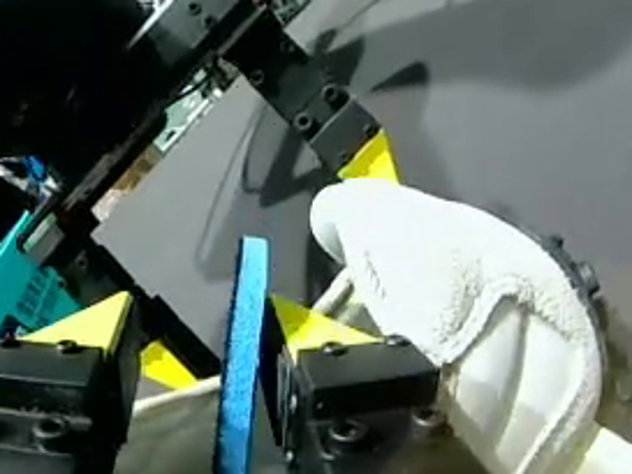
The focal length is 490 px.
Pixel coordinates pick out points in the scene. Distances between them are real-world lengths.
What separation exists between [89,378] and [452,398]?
0.070 metres

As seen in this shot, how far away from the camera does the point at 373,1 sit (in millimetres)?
597

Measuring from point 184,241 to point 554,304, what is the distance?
0.462 metres

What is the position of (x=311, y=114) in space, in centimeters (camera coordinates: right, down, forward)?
(-0.1, -3.9, 15.2)

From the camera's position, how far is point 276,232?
1.280 ft

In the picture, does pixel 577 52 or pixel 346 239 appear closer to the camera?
pixel 346 239

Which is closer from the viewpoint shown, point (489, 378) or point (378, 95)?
point (489, 378)

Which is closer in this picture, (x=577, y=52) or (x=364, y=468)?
(x=364, y=468)

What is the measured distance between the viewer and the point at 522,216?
0.222m

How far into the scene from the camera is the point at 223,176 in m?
0.573

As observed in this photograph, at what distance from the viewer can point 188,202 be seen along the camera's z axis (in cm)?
60.2

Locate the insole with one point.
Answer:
(239,380)

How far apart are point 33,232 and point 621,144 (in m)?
0.260

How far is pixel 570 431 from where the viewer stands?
102 mm

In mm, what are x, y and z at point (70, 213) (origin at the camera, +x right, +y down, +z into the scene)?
(-96, -6, 176)

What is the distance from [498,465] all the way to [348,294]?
6.7 centimetres

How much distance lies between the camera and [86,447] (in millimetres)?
68

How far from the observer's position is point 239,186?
51.1 cm
